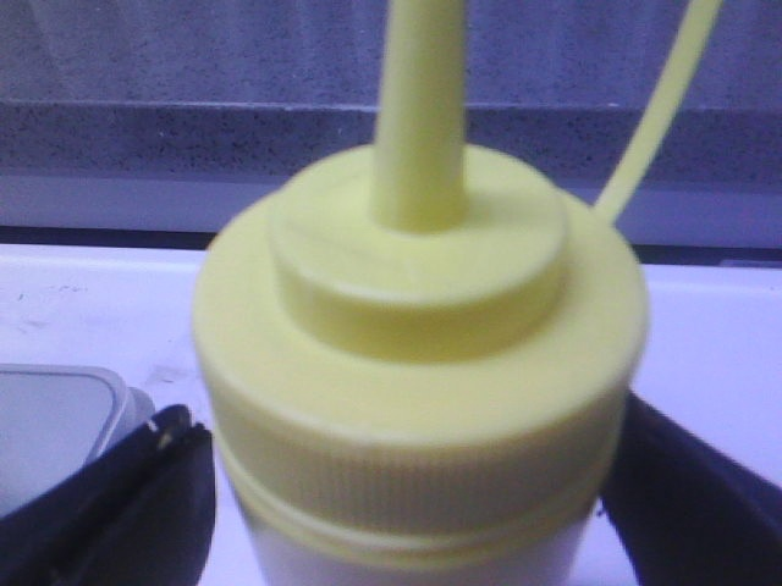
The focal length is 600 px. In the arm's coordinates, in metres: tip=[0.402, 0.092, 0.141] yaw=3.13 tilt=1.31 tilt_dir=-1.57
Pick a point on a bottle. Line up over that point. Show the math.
Bottle: at (423, 318)
Going straight down, the gripper lands at: (402, 443)
Offset right in the picture ≈ 0.004 m
Offset up in the picture ≈ -0.029 m, ignoring height (the point only appears above the landing spot because of the viewpoint)
Picture right, in the arm's axes = (cos(yaw), sin(yaw)) = (cos(3.13), sin(3.13)) = (-1.000, 0.012)
Picture up, in the arm's axes = (-sin(yaw), cos(yaw)) = (-0.012, -1.000)
Move = offset right × picture right + offset up × picture up = 0.004 × (-1.000, 0.012) + (-0.029) × (-0.012, -1.000) = (-0.004, 0.029) m
New position = tip + move = (0.402, 0.092) + (-0.004, 0.029) = (0.398, 0.121) m
Distance to move = √((-0.004)² + 0.029²) = 0.029 m
Lined up before moving (within 0.02 m)? 0.029 ≥ 0.02, so no
